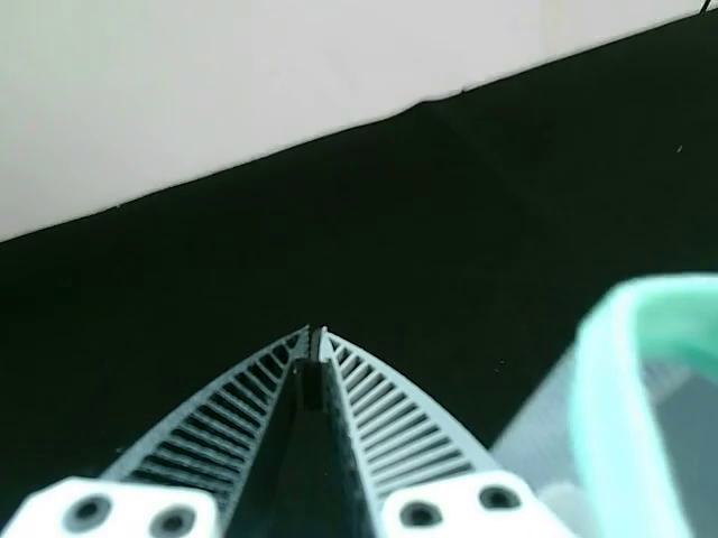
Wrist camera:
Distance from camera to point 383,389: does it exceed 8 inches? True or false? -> false
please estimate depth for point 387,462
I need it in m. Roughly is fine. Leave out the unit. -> 0.09
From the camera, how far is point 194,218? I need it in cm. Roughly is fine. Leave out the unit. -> 39
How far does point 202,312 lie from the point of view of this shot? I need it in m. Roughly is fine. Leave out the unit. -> 0.34
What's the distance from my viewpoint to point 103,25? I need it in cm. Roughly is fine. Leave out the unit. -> 34
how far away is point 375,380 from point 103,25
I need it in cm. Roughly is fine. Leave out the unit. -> 33
